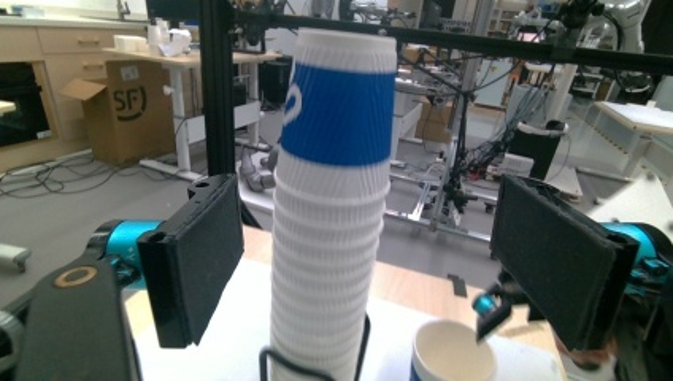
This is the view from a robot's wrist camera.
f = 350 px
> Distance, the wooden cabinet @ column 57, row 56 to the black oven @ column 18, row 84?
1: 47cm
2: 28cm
2
